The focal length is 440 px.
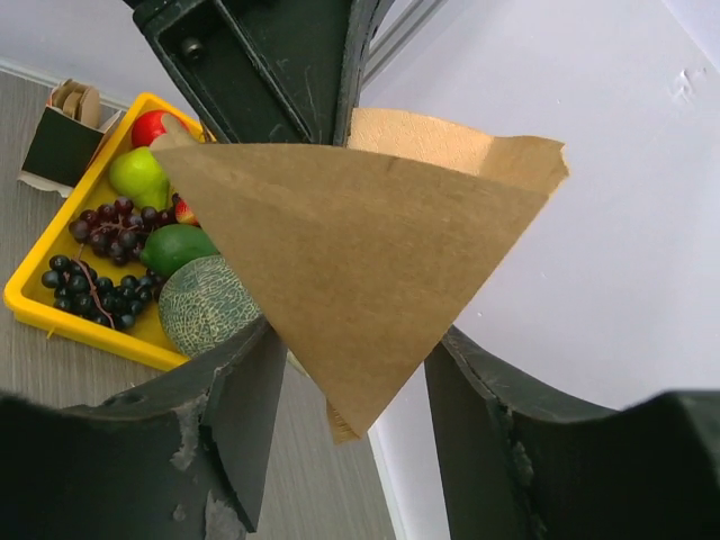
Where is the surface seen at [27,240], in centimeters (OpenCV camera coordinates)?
(-36.8, -3.2, 48.0)

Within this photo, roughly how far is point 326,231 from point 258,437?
5.5 cm

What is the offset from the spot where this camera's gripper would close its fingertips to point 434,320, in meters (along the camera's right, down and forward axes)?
(0.020, -0.006, -0.045)

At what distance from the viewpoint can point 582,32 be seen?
0.541 meters

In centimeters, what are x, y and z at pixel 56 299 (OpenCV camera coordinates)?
(-30.7, 3.1, 43.9)

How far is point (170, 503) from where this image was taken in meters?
0.064

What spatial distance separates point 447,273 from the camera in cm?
9.5

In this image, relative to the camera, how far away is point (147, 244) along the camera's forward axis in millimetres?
498

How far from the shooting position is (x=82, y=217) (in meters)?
0.498

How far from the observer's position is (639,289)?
471mm

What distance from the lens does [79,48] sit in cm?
62.9

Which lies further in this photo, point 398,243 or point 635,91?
point 635,91

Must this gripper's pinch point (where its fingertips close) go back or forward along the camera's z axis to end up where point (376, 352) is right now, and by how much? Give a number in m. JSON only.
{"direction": "back", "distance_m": 0.036}

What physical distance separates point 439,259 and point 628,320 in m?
0.472

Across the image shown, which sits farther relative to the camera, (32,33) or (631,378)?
(32,33)

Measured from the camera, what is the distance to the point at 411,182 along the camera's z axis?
0.083 meters

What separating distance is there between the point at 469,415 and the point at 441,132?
9.2 cm

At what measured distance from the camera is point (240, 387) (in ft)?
0.301

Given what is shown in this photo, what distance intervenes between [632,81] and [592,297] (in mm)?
250

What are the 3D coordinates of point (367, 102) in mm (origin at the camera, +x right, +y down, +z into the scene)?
(10, -303, 800)

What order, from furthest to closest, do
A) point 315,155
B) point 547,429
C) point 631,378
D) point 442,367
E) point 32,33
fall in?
point 32,33, point 631,378, point 442,367, point 315,155, point 547,429

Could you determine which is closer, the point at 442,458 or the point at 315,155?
the point at 315,155

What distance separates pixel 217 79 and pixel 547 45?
571 mm

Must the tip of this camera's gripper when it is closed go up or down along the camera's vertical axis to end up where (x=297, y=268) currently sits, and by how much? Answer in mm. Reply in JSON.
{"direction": "up", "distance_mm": 18}

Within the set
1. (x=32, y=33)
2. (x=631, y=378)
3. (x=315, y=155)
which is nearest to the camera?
(x=315, y=155)

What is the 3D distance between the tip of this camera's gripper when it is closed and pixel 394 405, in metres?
0.570
